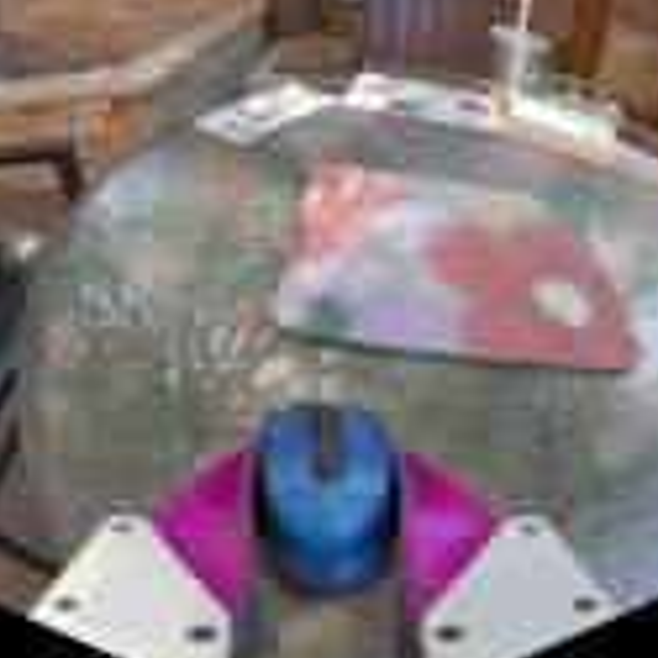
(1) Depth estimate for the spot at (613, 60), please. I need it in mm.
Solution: 2522 millimetres
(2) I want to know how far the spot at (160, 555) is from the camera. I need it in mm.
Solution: 90 millimetres
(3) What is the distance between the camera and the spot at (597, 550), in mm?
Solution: 185 millimetres
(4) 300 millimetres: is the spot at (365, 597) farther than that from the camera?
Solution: no
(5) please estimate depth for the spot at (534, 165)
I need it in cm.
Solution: 45.5 centimetres
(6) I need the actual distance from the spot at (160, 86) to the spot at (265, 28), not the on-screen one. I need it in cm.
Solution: 156.6 centimetres
